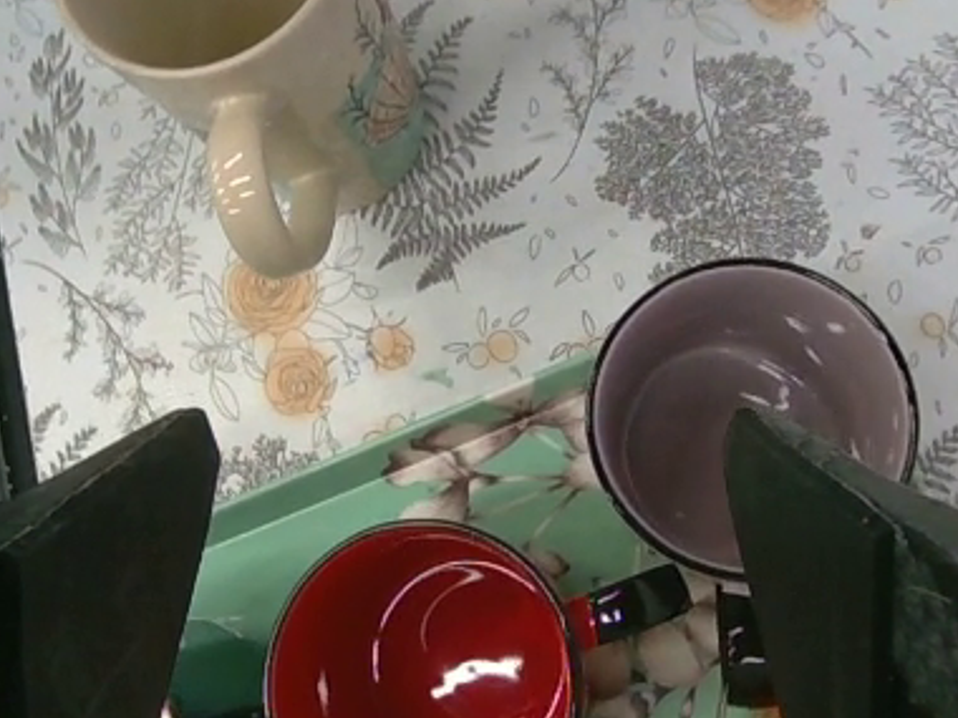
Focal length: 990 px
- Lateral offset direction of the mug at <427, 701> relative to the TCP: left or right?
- Left.
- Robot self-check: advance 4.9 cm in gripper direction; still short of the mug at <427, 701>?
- No.
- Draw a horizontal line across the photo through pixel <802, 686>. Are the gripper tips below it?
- No.
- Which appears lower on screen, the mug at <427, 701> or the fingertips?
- The mug at <427, 701>.
